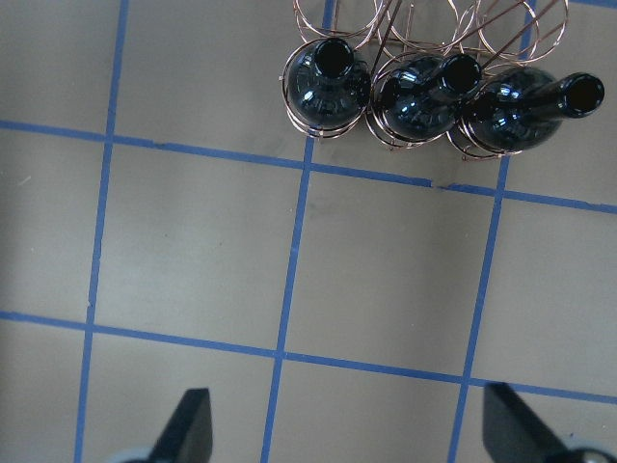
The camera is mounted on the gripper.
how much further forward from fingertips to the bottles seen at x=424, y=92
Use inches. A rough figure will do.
8 inches
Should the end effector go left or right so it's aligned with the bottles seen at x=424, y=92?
Right
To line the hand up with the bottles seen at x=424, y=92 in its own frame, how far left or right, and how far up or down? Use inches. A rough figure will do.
Right: 3 inches / up: 6 inches
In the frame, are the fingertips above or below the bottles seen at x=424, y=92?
Below
